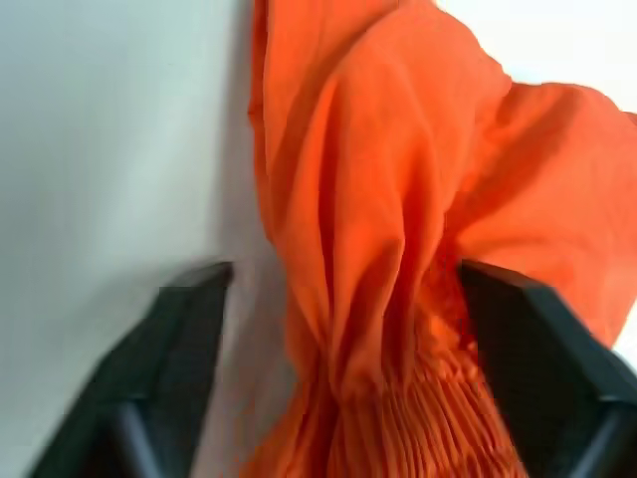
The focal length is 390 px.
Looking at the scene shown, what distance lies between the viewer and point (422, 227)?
9.4 cm

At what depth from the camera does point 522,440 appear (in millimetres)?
73

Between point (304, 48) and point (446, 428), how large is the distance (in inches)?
3.74

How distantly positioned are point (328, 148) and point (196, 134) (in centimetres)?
4.2

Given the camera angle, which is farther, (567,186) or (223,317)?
(567,186)

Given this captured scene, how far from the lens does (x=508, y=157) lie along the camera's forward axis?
122mm

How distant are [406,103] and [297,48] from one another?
1.17 inches

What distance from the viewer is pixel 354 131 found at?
8.5 centimetres

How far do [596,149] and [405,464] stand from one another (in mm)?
114

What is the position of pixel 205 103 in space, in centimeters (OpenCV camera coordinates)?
(-3.0, -3.8, 10.9)

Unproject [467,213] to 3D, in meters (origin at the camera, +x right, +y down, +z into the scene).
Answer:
(0.044, -0.007, 0.114)

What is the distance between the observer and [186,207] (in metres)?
0.104

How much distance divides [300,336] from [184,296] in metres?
0.029

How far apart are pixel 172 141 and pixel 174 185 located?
12 millimetres

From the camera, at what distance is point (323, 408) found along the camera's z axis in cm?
8.8

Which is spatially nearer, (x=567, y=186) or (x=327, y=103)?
(x=327, y=103)

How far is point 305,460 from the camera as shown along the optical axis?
84 mm

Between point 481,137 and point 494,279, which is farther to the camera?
point 481,137

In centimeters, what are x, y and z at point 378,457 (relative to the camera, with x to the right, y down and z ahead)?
(1.4, 4.6, 8.2)

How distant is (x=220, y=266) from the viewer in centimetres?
9.4

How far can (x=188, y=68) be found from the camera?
0.352 ft
